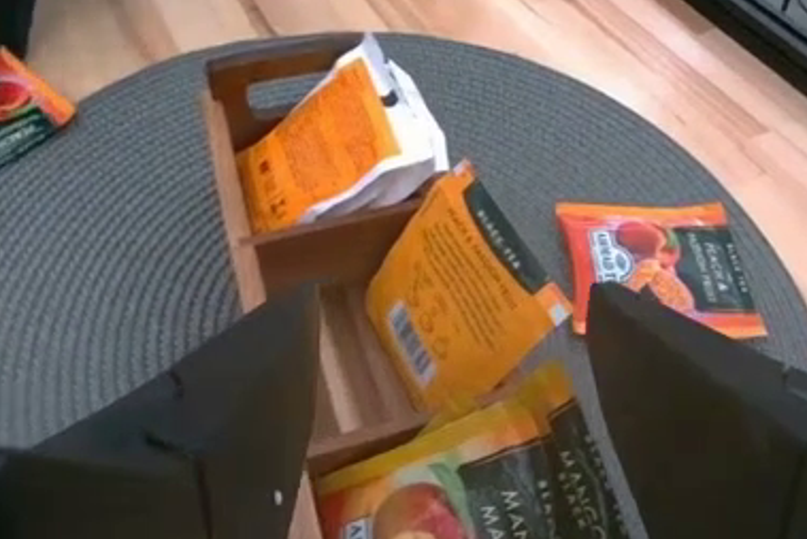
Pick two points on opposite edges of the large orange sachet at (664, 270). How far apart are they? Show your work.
True size ≈ 7.3 cm
Opposite edges: (573, 270), (742, 270)
Size in pixels = 742 - 573 = 169 px
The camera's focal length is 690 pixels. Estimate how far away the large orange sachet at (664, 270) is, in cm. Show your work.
Distance = focal length · true size / size in pixels = 690 · 7.3 / 169 = 29.8 cm
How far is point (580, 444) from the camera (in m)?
0.170
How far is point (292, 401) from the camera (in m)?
0.085
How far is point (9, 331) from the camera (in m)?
0.266
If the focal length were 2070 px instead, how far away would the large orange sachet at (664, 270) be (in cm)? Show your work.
Distance = focal length · true size / size in pixels = 2070 · 7.3 / 169 = 89.4 cm
